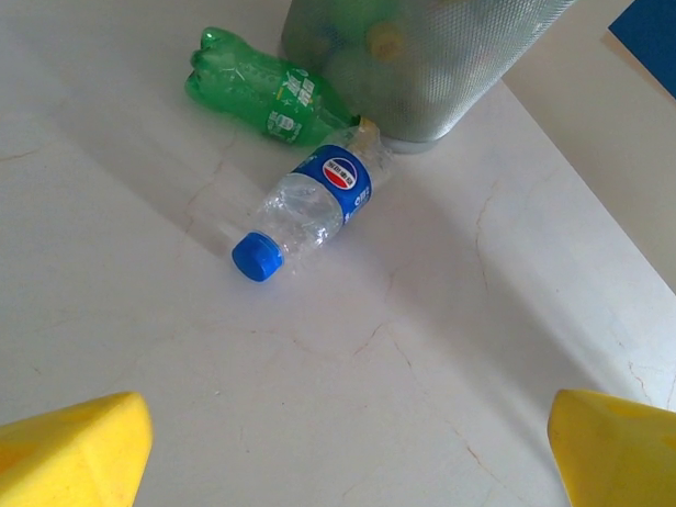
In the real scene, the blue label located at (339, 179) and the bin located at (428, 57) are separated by 5.5in, point to point.
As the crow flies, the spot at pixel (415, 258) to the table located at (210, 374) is 7.9in.
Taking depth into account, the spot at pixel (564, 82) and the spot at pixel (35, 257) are 28.8in apart.
